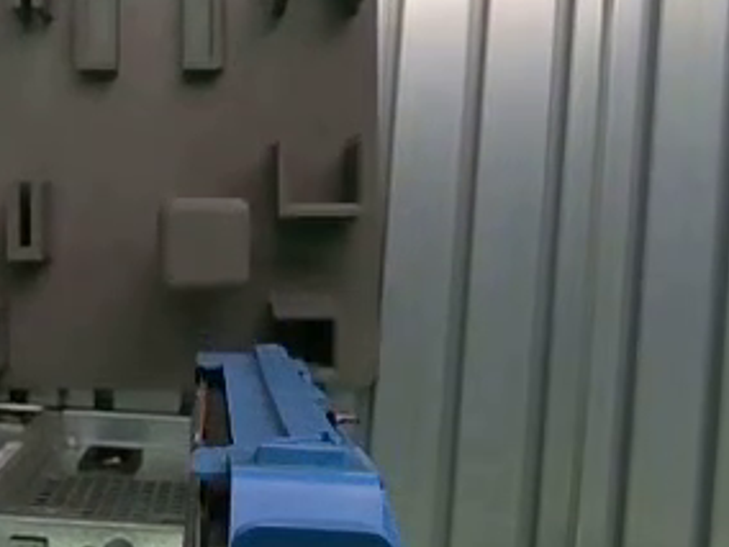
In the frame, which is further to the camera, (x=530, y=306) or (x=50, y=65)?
(x=530, y=306)

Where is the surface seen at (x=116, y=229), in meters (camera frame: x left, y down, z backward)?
(0.111, -0.020, -0.448)

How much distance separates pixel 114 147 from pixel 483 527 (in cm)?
24.3

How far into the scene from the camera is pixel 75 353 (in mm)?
449

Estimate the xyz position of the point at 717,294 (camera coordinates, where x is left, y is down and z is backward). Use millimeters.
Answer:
(-161, 9, -496)

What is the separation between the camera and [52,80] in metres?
0.441

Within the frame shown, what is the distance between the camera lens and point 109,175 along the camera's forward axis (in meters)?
0.446

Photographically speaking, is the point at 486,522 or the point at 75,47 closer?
the point at 75,47

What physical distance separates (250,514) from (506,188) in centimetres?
38.2

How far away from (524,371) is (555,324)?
2.6 cm

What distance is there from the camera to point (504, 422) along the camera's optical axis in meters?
0.486

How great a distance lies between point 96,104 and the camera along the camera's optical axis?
0.444m

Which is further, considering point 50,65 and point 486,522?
point 486,522

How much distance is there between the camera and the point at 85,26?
43.3 cm

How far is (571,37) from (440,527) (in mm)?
234

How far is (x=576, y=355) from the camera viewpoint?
488mm

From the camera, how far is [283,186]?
0.428 metres

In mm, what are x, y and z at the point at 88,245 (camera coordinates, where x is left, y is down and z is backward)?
(124, -13, -447)

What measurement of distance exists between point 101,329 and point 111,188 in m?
0.064

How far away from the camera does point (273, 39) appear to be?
454 millimetres
